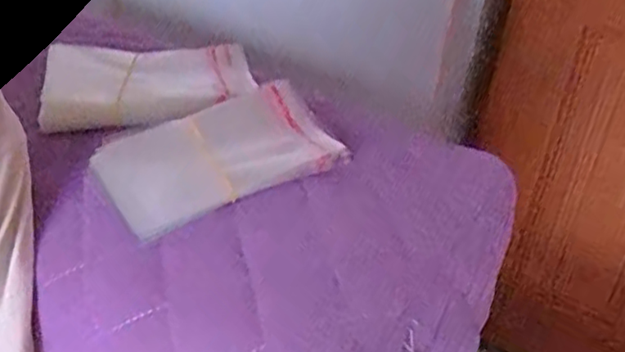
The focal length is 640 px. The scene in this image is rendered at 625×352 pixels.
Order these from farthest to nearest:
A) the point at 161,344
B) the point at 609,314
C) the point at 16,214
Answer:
the point at 609,314 → the point at 16,214 → the point at 161,344

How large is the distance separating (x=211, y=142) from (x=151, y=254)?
6.8 cm

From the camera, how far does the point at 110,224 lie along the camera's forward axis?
0.267m

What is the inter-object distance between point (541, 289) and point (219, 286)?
1070 millimetres

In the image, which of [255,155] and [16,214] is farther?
[255,155]

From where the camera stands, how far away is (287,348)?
222 millimetres

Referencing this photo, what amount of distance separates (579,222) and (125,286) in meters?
0.926

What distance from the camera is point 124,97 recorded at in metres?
0.326

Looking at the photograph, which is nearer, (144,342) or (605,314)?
(144,342)

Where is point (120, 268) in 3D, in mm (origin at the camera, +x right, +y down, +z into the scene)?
(-76, 37, 253)

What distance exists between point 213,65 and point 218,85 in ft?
0.067

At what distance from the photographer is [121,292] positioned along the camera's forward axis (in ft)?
0.809

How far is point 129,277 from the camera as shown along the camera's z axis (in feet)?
0.818

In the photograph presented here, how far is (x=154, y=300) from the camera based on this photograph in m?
0.239

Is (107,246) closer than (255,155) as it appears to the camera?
Yes

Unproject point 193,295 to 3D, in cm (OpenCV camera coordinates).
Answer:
(-4.5, 4.5, 23.8)

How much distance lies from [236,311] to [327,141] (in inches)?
4.08

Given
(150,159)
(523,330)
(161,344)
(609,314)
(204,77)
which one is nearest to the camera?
(161,344)

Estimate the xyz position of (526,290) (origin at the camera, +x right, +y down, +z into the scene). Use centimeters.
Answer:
(41.0, 21.9, 122.2)

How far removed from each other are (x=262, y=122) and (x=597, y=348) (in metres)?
1.064

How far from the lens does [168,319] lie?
23.3 cm

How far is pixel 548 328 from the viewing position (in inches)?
48.20

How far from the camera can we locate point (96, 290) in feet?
0.825
